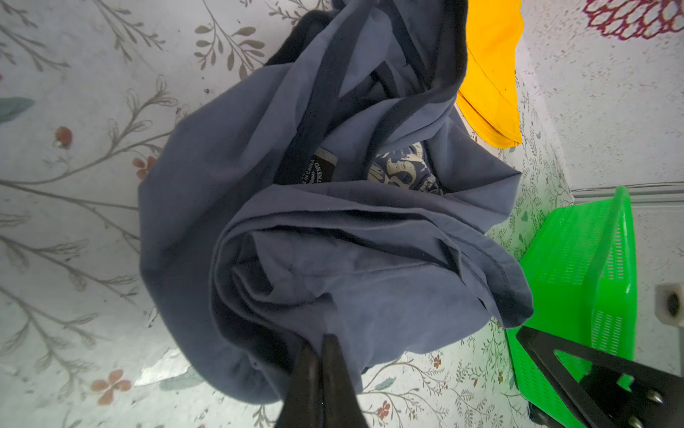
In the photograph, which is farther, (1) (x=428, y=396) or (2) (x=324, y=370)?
(1) (x=428, y=396)

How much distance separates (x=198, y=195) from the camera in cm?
10.7

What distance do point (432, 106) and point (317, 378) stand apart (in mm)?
175

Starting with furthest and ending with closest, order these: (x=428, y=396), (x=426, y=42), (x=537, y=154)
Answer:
(x=537, y=154)
(x=428, y=396)
(x=426, y=42)

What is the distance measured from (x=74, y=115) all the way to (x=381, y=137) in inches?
6.34

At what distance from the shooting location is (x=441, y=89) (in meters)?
0.17

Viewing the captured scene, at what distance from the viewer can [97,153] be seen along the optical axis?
0.382 feet

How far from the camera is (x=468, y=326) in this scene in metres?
0.20

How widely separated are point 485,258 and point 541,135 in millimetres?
445

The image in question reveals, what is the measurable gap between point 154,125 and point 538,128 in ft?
2.04

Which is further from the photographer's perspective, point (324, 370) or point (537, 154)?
point (537, 154)

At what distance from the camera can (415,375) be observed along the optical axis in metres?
0.25

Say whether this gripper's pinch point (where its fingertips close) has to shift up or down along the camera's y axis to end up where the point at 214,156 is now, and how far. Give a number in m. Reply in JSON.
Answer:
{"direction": "up", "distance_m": 0.075}

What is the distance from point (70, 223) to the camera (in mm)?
111

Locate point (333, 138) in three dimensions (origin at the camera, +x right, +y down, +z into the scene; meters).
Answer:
(0.007, -0.043, 0.152)

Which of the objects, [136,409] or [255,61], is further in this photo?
[255,61]

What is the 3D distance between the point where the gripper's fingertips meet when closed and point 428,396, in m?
0.24

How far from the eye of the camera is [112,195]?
0.12m

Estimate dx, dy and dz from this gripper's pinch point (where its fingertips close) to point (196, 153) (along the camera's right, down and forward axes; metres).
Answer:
(-0.055, -0.075, 0.013)

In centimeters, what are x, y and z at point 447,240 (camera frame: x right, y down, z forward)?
(8.4, 1.8, 16.0)

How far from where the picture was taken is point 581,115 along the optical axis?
1.548 feet

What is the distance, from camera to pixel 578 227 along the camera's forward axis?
0.38 metres

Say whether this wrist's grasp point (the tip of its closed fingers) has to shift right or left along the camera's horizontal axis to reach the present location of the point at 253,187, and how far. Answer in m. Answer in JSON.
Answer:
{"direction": "left", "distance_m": 0.034}

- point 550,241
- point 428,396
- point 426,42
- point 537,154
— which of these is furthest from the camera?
point 537,154

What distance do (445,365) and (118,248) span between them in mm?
330

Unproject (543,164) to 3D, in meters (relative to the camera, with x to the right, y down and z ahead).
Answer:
(0.441, -0.090, 0.477)

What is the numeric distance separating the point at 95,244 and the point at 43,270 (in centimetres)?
2.0
